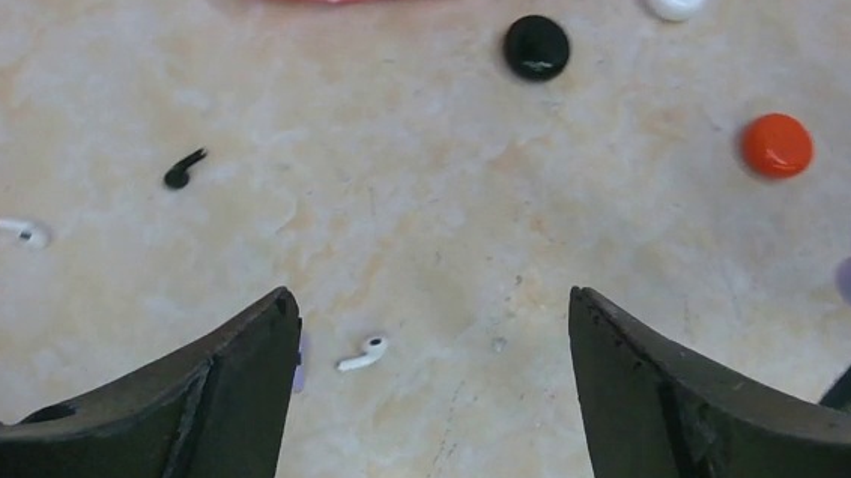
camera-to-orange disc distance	41.4 cm
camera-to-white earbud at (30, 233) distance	34.0 cm
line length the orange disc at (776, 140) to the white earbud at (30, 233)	49.0 cm
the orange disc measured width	4.9 cm
